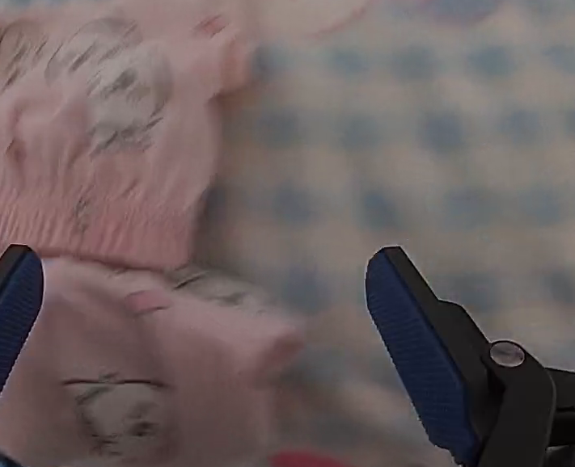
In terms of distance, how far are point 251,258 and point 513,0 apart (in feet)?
0.483

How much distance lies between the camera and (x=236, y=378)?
0.137m

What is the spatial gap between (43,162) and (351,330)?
0.392 feet

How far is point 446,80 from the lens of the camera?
175 millimetres

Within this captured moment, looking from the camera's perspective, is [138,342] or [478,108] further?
[478,108]

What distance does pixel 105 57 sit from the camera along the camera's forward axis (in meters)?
0.170

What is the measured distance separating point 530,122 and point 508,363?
115 mm

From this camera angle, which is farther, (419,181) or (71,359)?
(419,181)

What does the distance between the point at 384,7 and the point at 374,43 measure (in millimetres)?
19

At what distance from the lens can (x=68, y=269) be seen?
140mm

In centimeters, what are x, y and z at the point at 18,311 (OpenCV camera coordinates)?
(-5.5, 1.9, 9.4)

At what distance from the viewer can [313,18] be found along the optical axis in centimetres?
19.3

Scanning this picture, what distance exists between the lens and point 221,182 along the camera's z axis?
7.19 inches

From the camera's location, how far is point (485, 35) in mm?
175

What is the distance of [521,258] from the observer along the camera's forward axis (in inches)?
6.30

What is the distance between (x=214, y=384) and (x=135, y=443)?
0.113 feet

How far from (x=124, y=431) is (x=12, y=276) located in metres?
0.071

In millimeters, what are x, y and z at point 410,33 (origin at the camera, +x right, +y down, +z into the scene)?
(51, -76, 183)

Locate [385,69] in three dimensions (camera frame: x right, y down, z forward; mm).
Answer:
(39, -61, 181)

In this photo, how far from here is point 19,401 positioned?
0.131 metres

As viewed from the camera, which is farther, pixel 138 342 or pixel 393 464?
pixel 393 464
